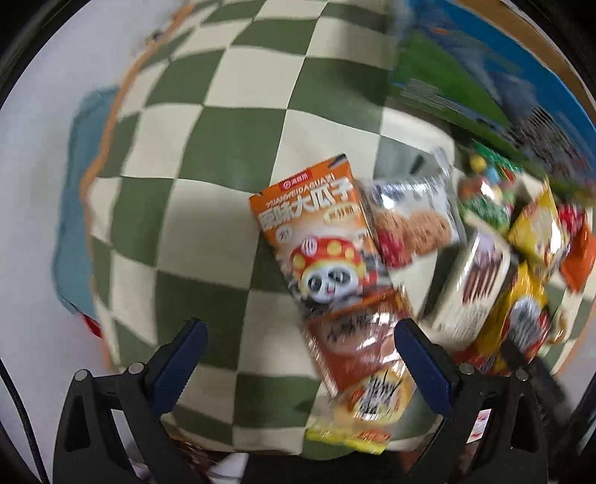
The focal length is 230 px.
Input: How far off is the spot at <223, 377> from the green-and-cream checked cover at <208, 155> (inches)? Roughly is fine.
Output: approx 8 inches
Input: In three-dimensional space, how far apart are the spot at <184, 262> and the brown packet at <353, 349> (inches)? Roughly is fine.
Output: The distance is about 6 inches.
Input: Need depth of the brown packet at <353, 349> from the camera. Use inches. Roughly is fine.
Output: About 7 inches from the camera.
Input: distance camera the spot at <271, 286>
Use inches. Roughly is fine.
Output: I'd estimate 7 inches.
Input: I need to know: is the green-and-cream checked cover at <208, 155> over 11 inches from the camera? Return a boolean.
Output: false
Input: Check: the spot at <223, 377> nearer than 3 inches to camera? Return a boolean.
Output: false
